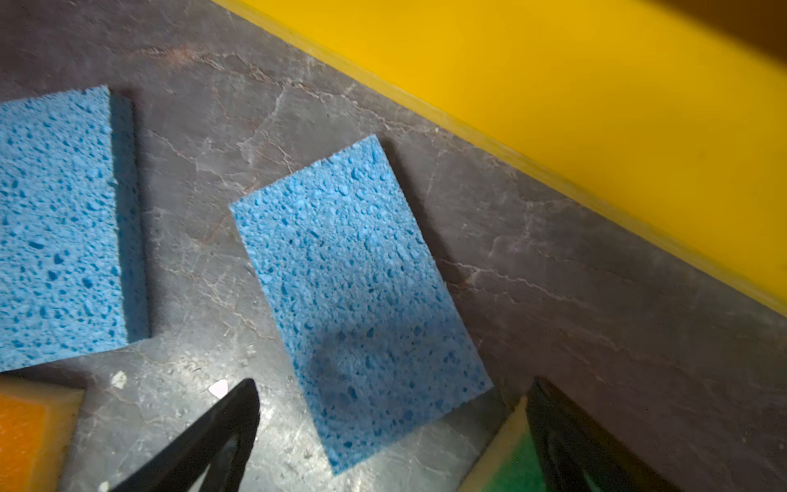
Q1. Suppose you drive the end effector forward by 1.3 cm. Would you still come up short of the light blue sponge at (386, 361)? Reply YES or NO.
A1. YES

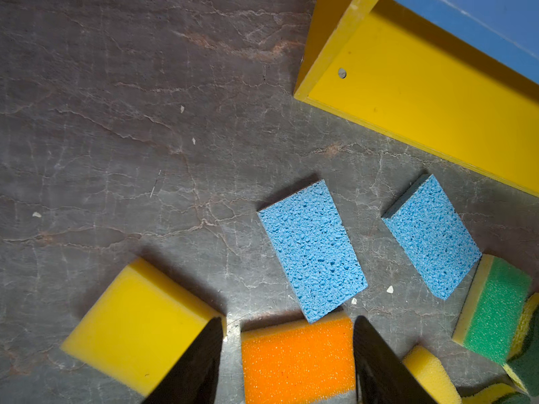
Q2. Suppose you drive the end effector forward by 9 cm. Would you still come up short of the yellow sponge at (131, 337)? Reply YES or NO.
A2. NO

